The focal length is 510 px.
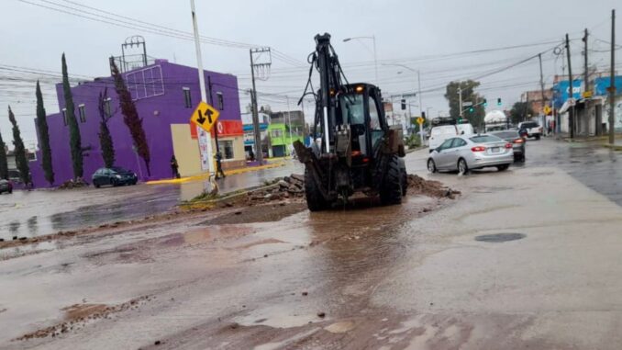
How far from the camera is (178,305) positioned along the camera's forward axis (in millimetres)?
5527

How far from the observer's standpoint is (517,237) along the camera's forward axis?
750cm

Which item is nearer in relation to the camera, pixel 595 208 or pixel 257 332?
pixel 257 332

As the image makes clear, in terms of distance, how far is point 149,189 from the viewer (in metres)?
30.9

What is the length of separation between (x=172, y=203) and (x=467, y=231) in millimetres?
13763

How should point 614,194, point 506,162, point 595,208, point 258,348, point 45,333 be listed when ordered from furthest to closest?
point 506,162 → point 614,194 → point 595,208 → point 45,333 → point 258,348

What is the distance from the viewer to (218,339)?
14.4ft

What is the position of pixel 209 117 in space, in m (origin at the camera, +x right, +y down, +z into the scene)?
(-3.39, -1.93, 16.97)

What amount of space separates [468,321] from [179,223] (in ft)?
32.2

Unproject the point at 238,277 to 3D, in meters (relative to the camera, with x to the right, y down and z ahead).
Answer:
(-0.94, 1.32, 6.51)

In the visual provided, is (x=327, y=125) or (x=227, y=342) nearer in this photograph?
(x=227, y=342)

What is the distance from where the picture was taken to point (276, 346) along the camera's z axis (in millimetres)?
4145

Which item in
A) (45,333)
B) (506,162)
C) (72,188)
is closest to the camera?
(45,333)

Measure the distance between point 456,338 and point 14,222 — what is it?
720 inches

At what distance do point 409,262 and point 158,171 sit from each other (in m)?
38.4

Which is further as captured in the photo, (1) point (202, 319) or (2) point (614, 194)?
(2) point (614, 194)

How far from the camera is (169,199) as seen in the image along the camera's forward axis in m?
21.4

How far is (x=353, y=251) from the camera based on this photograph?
7.52m

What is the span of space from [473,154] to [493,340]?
1566 cm

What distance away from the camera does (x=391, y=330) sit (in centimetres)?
429

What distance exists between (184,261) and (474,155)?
44.8 feet

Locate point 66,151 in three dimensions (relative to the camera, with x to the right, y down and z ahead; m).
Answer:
(-24.43, -2.38, 50.72)

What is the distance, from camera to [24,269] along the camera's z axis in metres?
8.42
